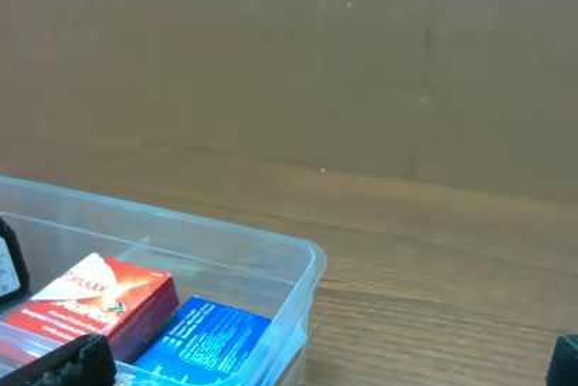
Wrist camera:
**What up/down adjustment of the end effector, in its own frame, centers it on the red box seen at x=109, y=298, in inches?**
Down: 4.1 inches

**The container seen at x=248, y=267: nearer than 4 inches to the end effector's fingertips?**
No

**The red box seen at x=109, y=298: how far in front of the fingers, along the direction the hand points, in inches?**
6.2 inches

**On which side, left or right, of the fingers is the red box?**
Left

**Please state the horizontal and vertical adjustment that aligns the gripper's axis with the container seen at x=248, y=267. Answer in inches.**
Left: 2.1 inches, down: 4.3 inches

